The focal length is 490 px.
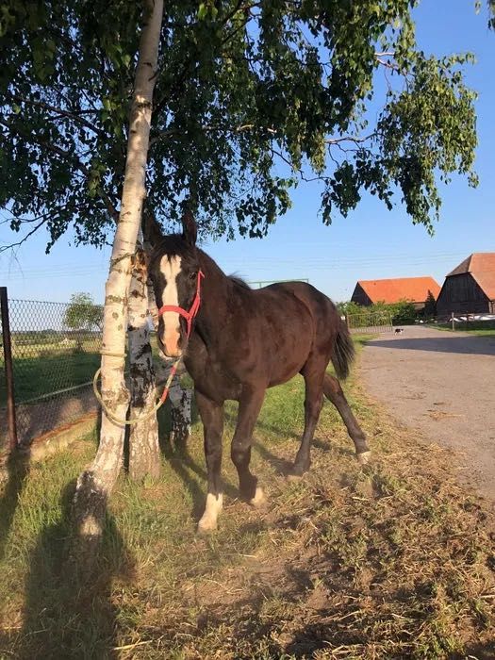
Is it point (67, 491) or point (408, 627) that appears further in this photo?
point (67, 491)

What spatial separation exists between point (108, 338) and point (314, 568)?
196cm

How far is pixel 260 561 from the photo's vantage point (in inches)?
128

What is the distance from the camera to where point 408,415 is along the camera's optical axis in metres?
7.53

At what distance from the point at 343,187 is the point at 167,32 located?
90.2 inches

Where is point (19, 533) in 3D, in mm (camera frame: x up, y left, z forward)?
(-1402, 1574, 3396)

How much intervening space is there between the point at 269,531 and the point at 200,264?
201 cm

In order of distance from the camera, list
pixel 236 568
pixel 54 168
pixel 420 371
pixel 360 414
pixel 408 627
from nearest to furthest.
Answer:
pixel 408 627, pixel 236 568, pixel 54 168, pixel 360 414, pixel 420 371

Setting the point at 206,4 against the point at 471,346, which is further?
the point at 471,346

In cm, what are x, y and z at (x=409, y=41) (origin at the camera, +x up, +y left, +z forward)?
(252, -141, 429)

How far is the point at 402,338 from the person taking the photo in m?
32.2

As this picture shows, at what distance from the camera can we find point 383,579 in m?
2.79

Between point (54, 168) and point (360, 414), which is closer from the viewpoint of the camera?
point (54, 168)

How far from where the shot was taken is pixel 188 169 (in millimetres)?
5277

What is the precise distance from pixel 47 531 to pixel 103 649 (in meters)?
1.29

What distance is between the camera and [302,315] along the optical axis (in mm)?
5113

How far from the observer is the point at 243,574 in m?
3.07

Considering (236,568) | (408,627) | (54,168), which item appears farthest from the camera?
(54,168)

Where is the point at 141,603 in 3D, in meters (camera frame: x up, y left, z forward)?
(-1.51, 0.58, 2.71)

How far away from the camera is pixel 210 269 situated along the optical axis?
12.5ft

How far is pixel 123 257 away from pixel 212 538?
2.08 meters

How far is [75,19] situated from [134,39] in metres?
0.87

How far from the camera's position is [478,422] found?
21.7 ft
